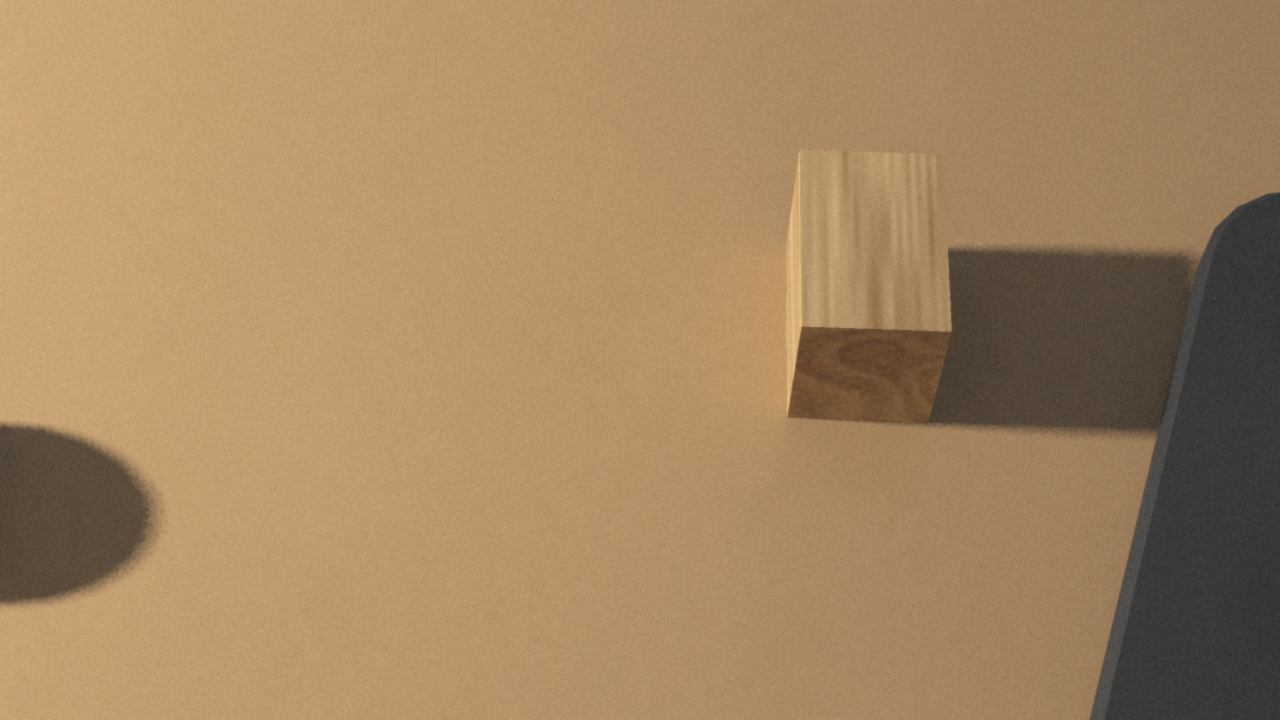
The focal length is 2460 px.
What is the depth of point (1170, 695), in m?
0.478
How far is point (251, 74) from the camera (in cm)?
56.2
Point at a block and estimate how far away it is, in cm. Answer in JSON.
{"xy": [867, 286], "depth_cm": 49.3}
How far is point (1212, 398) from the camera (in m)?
0.513
